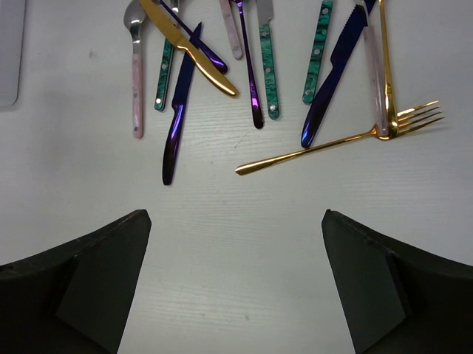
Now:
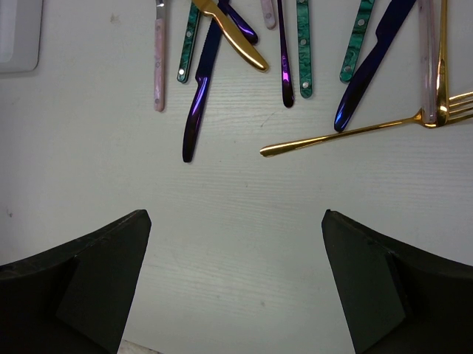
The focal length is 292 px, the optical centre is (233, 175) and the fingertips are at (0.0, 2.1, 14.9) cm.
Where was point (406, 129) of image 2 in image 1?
[364, 143]
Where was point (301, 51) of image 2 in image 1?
[266, 78]
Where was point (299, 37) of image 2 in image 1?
[264, 66]
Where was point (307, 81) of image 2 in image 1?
[274, 104]
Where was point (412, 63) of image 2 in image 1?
[363, 85]
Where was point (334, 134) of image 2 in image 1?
[302, 150]
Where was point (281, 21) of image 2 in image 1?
[248, 53]
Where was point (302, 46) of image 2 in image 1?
[267, 73]
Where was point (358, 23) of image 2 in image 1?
[315, 53]
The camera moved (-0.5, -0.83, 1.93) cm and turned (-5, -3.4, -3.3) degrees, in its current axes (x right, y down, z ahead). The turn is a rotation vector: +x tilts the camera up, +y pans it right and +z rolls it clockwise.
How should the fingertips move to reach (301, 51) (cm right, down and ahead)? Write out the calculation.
Same point in image 1: (266, 78)
Lens distortion: small
Without the rotation = (266, 78) rotated by (5, 3.4, 3.3) degrees = (292, 50)
Parallax in x = 292 - 301 = -9 px, too small to triangulate
Estimated depth ≈ 30.0 cm
Right of the camera ≈ 7.0 cm
Down from the camera ≈ -12.9 cm
Offset = (right, down, depth) - fingertips = (7.0, -12.9, 30.0) - (0.0, 2.1, 14.9) = (7.0, -15.0, 15.1) cm
Would closing now pinch that exact spot? no
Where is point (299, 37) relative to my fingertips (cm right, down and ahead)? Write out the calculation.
Same point in image 1: (264, 66)
Lens distortion: small
Without the rotation = (264, 66) rotated by (5, 3.4, 3.3) degrees = (290, 37)
Parallax in x = 290 - 299 = -9 px, too small to triangulate
Estimated depth ≈ 30.1 cm
Right of the camera ≈ 6.8 cm
Down from the camera ≈ -14.4 cm
Offset = (right, down, depth) - fingertips = (6.8, -14.4, 30.1) - (0.0, 2.1, 14.9) = (6.8, -16.5, 15.2) cm
Would closing now pinch that exact spot? no
